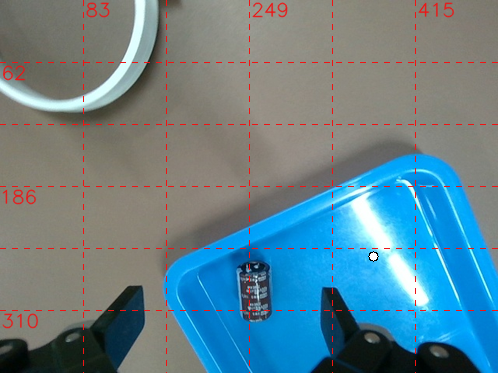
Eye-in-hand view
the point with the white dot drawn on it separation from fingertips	16 cm
